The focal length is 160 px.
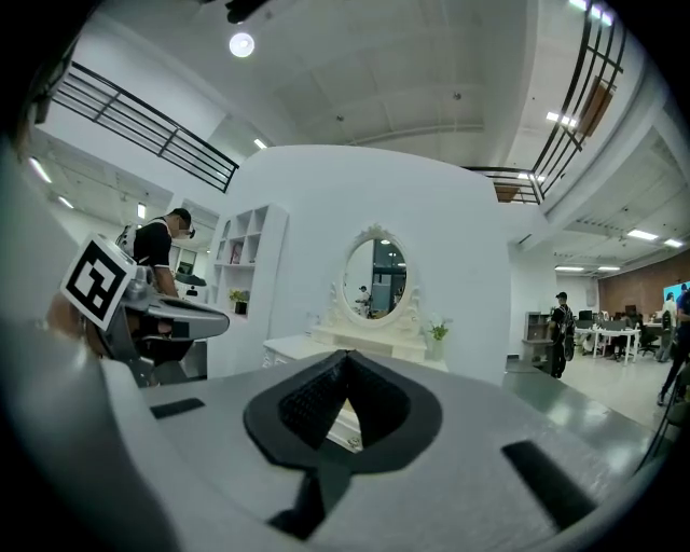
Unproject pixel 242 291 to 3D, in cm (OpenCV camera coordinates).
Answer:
(-103.5, 19.8, 140.2)

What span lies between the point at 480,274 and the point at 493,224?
370 millimetres

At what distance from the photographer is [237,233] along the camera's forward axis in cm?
169.2

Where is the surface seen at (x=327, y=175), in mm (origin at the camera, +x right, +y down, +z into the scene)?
(-218, -998, 1523)

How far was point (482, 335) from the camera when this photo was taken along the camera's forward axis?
75.0 centimetres

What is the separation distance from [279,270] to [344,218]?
0.785 m

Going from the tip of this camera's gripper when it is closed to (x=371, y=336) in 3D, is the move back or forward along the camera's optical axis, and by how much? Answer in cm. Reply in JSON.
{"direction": "forward", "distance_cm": 83.3}

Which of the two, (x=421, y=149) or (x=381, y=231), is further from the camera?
(x=421, y=149)

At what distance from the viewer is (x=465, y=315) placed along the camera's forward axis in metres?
0.815

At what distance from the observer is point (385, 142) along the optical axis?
4453 millimetres

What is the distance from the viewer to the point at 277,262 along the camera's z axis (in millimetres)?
1514

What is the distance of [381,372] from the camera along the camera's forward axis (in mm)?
76

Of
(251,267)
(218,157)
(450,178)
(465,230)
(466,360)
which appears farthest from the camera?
(218,157)

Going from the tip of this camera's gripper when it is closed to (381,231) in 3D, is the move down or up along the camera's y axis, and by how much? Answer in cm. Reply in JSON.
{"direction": "up", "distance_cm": 33.1}

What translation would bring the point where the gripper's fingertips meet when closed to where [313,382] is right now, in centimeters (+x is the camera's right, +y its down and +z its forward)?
(-1.0, 0.2, -3.7)

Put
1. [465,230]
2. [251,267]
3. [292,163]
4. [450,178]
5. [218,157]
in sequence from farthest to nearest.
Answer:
[218,157] → [292,163] → [251,267] → [450,178] → [465,230]

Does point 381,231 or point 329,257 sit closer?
point 381,231

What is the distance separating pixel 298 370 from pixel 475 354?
1.106 meters

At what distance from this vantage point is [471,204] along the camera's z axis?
925mm

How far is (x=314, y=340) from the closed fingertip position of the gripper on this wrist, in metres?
1.021

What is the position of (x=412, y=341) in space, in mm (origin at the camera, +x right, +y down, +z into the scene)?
(379, 414, 875)

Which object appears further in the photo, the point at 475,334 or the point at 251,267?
the point at 251,267

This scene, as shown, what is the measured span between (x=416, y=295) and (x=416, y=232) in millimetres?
431

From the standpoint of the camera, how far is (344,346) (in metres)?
0.973

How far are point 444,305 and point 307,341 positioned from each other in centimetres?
89.2

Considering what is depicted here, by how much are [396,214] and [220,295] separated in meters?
1.956

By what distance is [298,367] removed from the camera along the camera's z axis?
0.081 m
